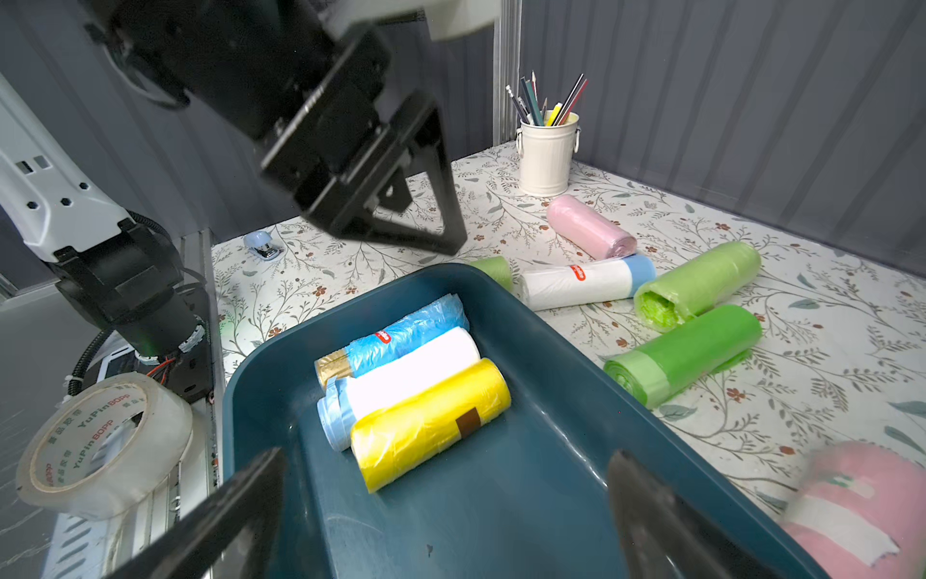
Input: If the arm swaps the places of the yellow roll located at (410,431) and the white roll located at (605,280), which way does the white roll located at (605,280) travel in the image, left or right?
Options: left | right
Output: left
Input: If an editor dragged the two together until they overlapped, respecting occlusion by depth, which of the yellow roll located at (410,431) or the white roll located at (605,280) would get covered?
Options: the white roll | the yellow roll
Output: the white roll
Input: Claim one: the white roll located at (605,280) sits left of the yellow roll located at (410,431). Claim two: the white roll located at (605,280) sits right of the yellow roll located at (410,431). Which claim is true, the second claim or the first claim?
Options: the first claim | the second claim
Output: the second claim
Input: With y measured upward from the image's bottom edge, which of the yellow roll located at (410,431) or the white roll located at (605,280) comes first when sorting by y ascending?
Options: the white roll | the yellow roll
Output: the yellow roll
